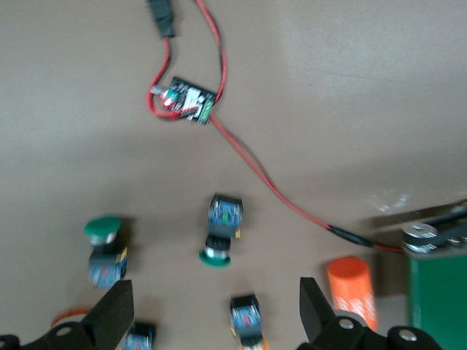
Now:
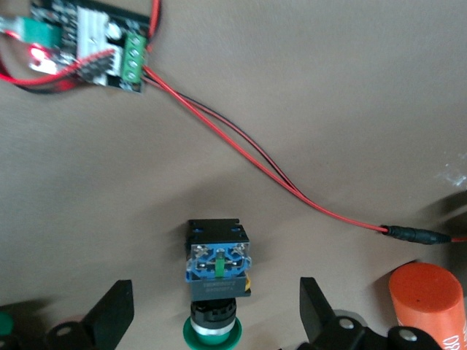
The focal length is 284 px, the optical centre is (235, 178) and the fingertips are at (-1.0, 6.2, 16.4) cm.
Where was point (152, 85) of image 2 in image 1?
[211, 123]
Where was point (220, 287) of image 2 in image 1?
[223, 230]
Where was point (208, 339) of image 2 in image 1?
[211, 259]
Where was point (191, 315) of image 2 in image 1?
[205, 244]
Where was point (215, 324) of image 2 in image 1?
[216, 250]
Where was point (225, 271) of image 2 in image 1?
[227, 222]
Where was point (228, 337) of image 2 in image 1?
[221, 261]
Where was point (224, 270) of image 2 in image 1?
[227, 221]
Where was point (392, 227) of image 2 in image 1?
[334, 227]
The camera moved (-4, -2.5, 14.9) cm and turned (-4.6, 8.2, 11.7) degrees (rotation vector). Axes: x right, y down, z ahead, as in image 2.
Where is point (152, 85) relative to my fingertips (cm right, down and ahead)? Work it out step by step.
Same point in image 1: (211, 123)
Lens distortion: small
Without the rotation = (211, 123) rotated by (4.6, -8.2, -11.7) degrees = (155, 108)
Disparity in y = 108 − 85 = 23 px
Pixels from centre = 108 − 178 = -70 px
Depth = (focal length × move down − pixels from centre × move ahead) ÷ disparity = (284 × (-2.5) − (-70) × 14.9) ÷ 23 = (-710 − (-1043)) ÷ 23 = 333 ÷ 23 = 14.5 cm
Right of the camera = (x − centre x) × depth ÷ focal length = (152 − 235) × 14.5 ÷ 284 = -4.2 cm
Down from the camera = (y − centre y) × depth ÷ focal length = (85 − 178) × 14.5 ÷ 284 = -4.7 cm
From the fingertips = (right, down, depth) − fingertips = (-4.2, -4.7, 14.5) − (-1.0, 6.2, 16.4) = (-3.2, -10.9, -1.9) cm
Between the fingers? no
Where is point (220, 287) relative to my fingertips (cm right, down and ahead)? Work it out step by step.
Same point in image 1: (223, 230)
Lens distortion: small
Without the rotation = (223, 230) rotated by (4.6, -8.2, -11.7) degrees = (191, 213)
Disparity in y = 213 − 287 = -74 px
Pixels from centre = 213 − 178 = 35 px
Depth = (focal length × move down − pixels from centre × move ahead) ÷ disparity = (284 × (-2.5) − 35 × 14.9) ÷ (-74) = (-710 − 521.5) ÷ (-74) = -1231.5 ÷ (-74) = 16.6 cm
Right of the camera = (x − centre x) × depth ÷ focal length = (220 − 235) × 16.6 ÷ 284 = -0.9 cm
Down from the camera = (y − centre y) × depth ÷ focal length = (287 − 178) × 16.6 ÷ 284 = 6.4 cm
From the fingertips = (right, down, depth) − fingertips = (-0.9, 6.4, 16.6) − (-1.0, 6.2, 16.4) = (0.1, 0.2, 0.2) cm
Between the fingers? yes
